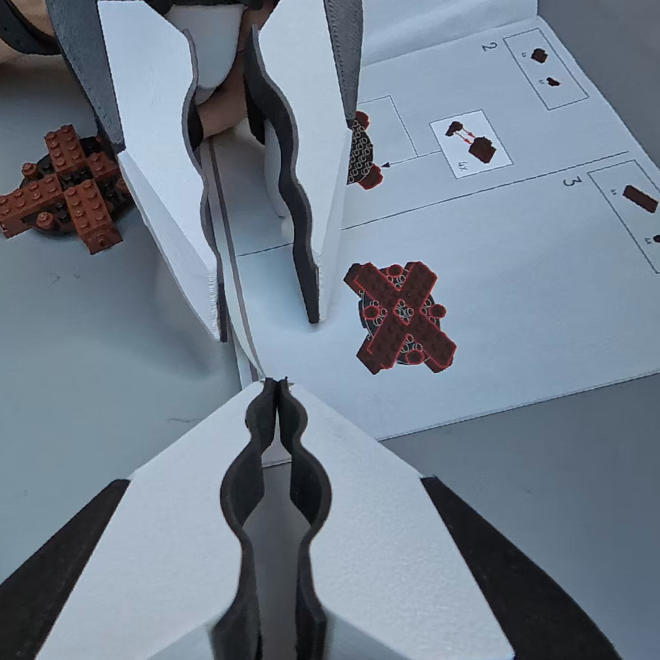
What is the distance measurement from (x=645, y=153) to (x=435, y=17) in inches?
4.84

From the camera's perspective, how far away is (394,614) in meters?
0.07

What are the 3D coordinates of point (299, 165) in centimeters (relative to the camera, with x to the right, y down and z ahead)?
(-1.1, -5.1, 17.9)

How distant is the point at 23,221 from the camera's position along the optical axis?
24.1 centimetres

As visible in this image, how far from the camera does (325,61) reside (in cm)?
18.5

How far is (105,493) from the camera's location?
3.34 inches

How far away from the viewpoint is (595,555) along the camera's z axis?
14.1cm

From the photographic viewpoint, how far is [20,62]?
1.088ft

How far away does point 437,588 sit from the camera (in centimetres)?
7.0

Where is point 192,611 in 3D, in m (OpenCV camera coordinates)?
(-0.019, 0.040, 0.063)

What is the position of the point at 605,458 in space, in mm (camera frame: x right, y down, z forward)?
(84, 42, 158)

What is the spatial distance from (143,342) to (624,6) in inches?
10.91

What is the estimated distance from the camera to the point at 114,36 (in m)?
0.16

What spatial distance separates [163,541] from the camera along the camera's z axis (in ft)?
0.24

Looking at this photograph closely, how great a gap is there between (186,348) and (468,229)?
0.400 feet
